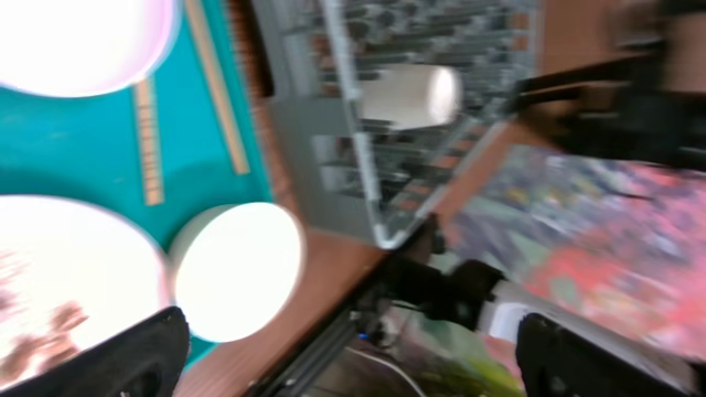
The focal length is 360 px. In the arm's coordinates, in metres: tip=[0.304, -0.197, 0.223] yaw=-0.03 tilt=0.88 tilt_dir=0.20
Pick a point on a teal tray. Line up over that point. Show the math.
Teal tray: pixel (70, 158)
Spot straight below the gripper: (89, 185)
Gap right in the picture ≈ -0.008 m
Gap up in the picture ≈ 0.020 m
Picture right, in the arm's axes = (cos(yaw), sin(yaw)) = (cos(-0.03), sin(-0.03)) = (1.000, -0.030)
Picture up, in the arm's axes = (-sin(yaw), cos(yaw)) = (0.030, 1.000)
Move = gap right × picture right + gap up × picture up = -0.008 × (1.000, -0.030) + 0.020 × (0.030, 1.000) = (-0.007, 0.020) m
Goal = tip + move = (0.304, -0.197) + (-0.007, 0.020) = (0.297, -0.177) m
Distance to move = √((-0.007)² + 0.020²) = 0.021 m
Lined up to begin with (within 0.02 m)? 0.021 ≥ 0.02, so no
